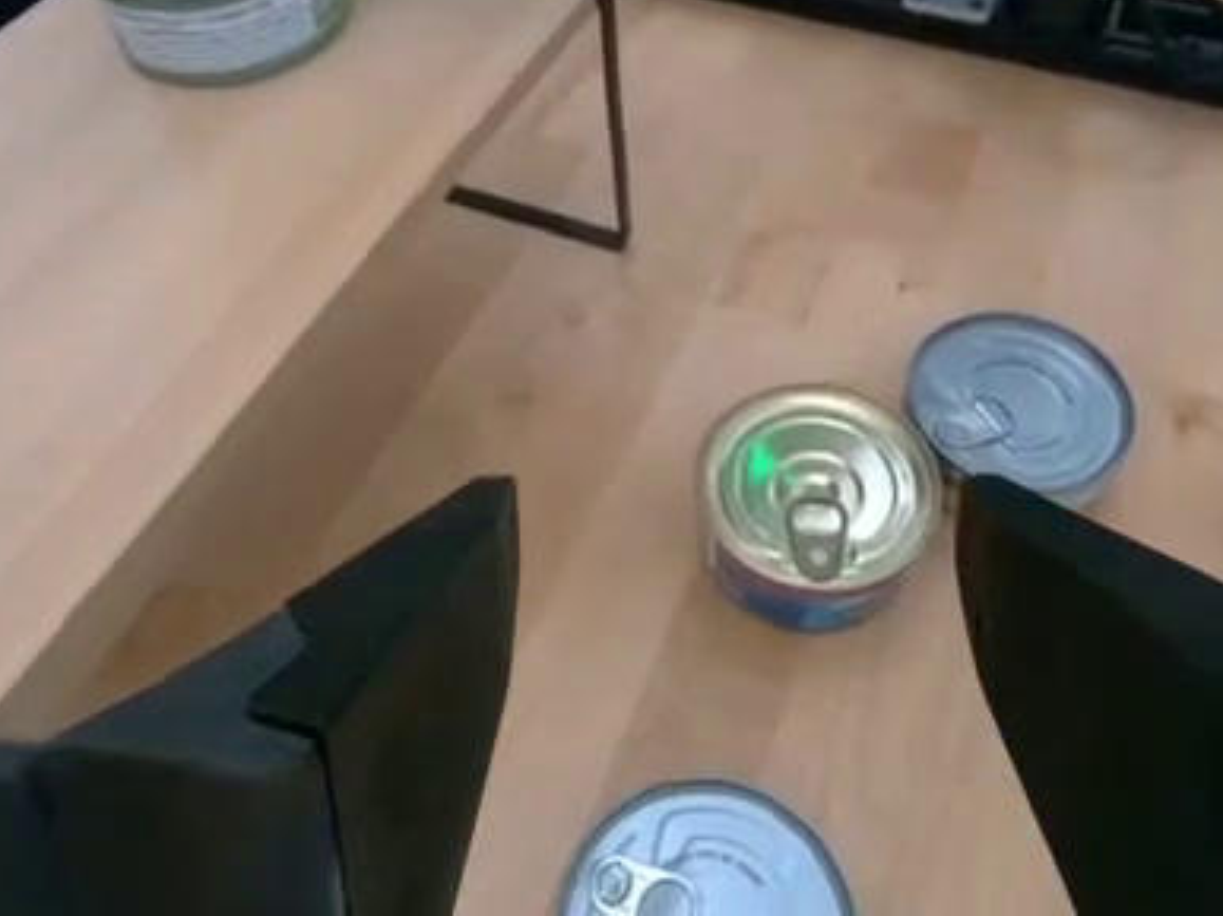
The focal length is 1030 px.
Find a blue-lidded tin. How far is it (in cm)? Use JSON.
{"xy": [698, 866], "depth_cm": 30.1}
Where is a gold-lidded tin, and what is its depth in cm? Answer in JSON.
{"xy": [815, 505], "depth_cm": 36.5}
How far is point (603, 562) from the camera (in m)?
0.40
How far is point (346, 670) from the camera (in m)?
0.07
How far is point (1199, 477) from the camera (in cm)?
41.1
